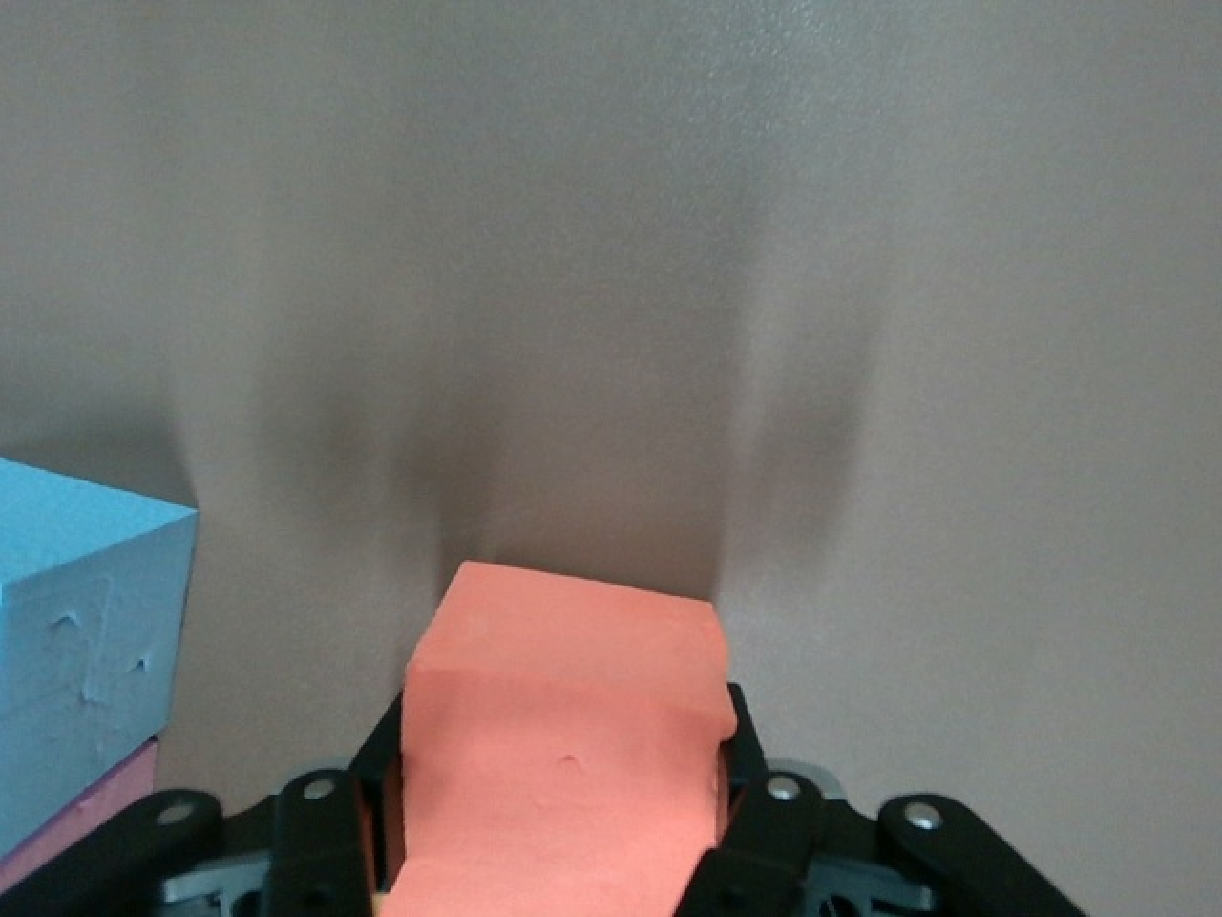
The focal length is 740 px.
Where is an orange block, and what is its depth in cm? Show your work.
Location: (566, 738)
Edge pixels: (401, 736), (716, 769)
Span in pixels = sqrt((716 - 401)**2 + (769 - 736)**2) = 317 px
Physical span ~ 5.5 cm
Distance = focal length * physical span / span in pixels = 740 * 5.5 / 317 = 12.8 cm
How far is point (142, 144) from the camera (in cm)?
17.1
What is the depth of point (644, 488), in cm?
18.0
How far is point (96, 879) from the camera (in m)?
0.093
